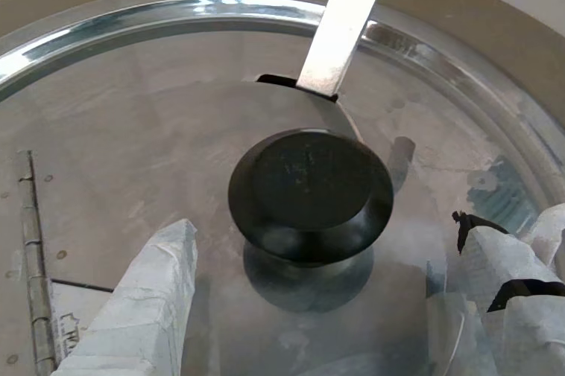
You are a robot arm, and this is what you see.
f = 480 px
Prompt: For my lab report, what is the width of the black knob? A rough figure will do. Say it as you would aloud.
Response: Forty-three millimetres

